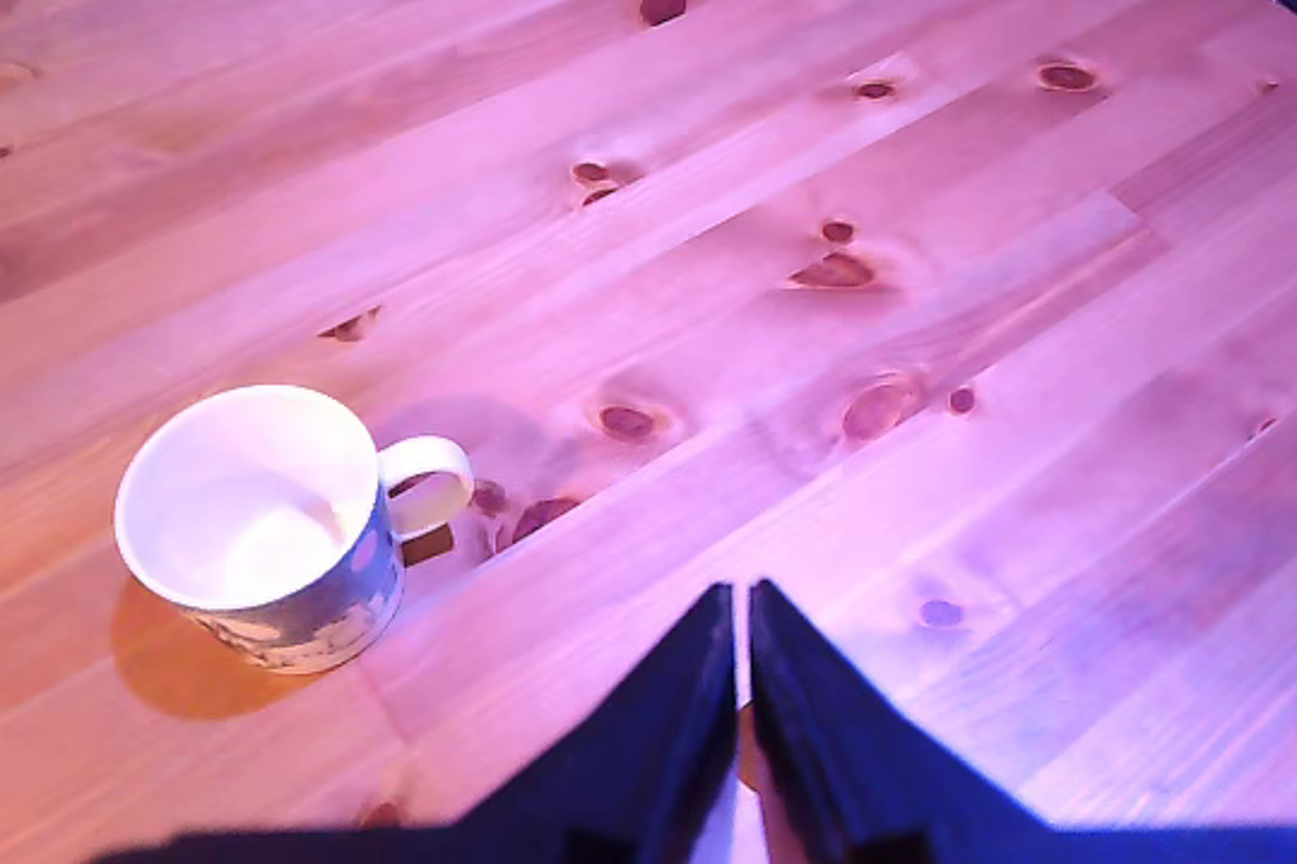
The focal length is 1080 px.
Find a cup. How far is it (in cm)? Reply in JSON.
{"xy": [258, 516], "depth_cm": 42.7}
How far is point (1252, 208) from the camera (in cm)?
55.3
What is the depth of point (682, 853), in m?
0.08
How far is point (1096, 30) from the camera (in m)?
0.62
